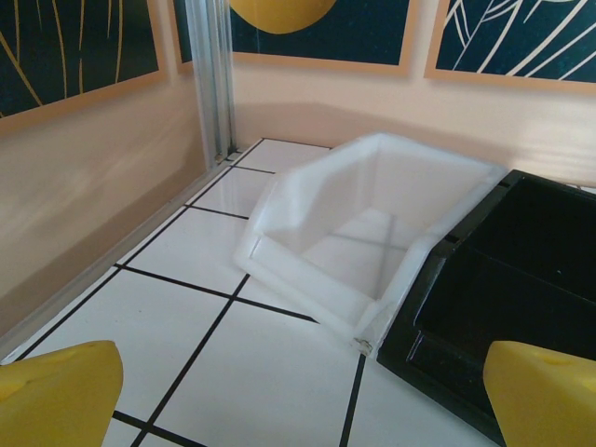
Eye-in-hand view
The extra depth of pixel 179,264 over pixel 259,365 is 0.076 m.
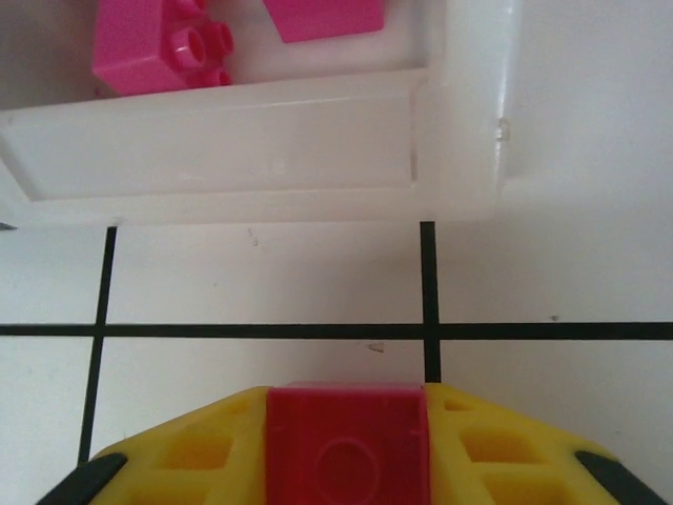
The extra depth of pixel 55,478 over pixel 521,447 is 0.056 m.
